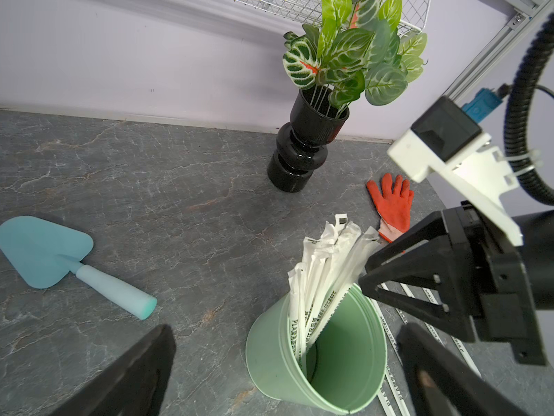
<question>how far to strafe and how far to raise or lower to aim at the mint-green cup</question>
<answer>Needs 7 centimeters to the right and 12 centimeters down to point at the mint-green cup.</answer>
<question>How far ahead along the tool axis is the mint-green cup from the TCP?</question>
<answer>About 8 centimeters along the axis.</answer>
